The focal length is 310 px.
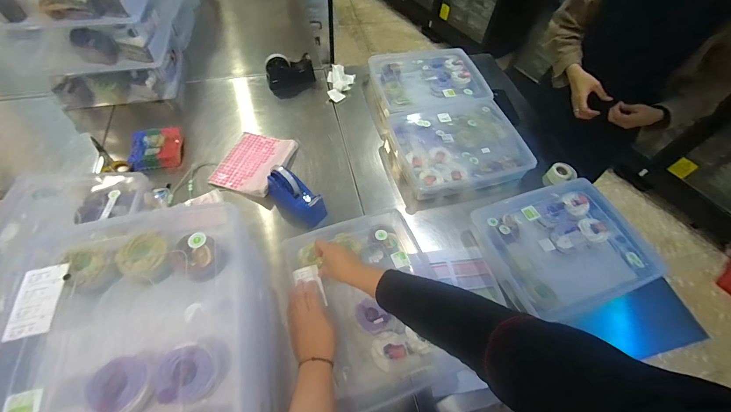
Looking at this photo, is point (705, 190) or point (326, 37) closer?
point (705, 190)

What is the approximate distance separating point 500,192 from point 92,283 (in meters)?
0.882

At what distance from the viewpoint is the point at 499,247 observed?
0.696 metres

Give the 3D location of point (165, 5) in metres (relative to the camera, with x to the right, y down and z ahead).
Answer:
(-0.630, -0.632, 0.975)

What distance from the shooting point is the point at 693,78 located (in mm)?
707

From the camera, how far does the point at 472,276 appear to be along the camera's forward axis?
71.7 cm

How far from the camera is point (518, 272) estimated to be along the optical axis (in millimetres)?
663

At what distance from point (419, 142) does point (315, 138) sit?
0.427 m

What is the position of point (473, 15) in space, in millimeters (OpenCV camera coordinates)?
(727, -1283, 2085)

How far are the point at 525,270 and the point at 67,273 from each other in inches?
31.24

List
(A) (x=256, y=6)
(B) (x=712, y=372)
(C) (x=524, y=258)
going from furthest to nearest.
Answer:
(A) (x=256, y=6) > (B) (x=712, y=372) > (C) (x=524, y=258)

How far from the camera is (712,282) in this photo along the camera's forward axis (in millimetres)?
1446

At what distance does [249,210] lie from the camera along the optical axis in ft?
2.534

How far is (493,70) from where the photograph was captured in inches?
44.92

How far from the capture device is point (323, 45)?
202.5cm

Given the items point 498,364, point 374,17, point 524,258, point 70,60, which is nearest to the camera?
point 498,364

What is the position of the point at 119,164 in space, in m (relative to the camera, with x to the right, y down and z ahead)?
(-0.664, -0.113, 0.833)

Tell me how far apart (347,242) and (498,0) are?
1.968 m

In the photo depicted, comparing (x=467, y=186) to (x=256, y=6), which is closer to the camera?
(x=467, y=186)

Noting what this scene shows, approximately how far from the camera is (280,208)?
2.604 ft

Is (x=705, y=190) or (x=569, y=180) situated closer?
(x=569, y=180)

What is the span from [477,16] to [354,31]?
893mm

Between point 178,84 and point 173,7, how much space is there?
27.7 centimetres
